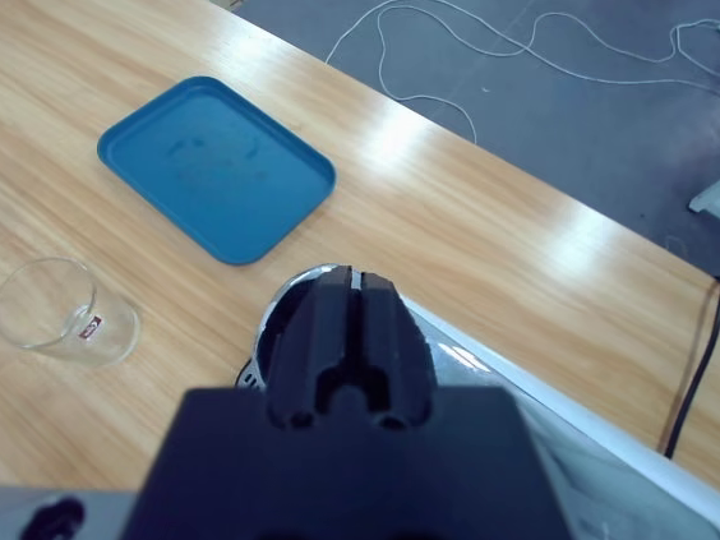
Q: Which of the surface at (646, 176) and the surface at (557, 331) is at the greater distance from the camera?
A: The surface at (646, 176) sits farther back.
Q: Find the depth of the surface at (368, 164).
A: It's about 44.9 cm away.
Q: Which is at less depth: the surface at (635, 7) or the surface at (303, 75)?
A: Closer: the surface at (303, 75)
